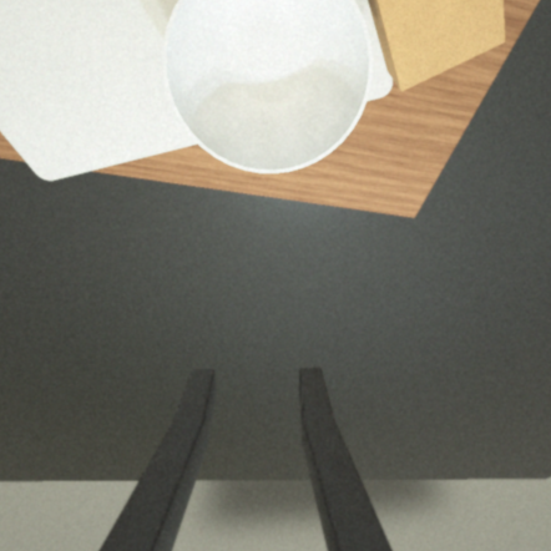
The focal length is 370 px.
Query: Camera-to-bowl at x=267, y=61 range?
a. 0.17 metres
b. 0.36 metres
c. 1.52 metres
d. 0.74 metres
Result: b.
Query: distance the bowl at x=267, y=61 and pixel x=440, y=229
a. 0.15 metres
b. 1.39 metres
c. 0.66 metres
d. 0.31 metres
Result: b.
Query: Depth to pixel x=440, y=229, please.
a. 1.55 metres
b. 1.04 metres
c. 0.70 metres
d. 0.47 metres
Result: a.
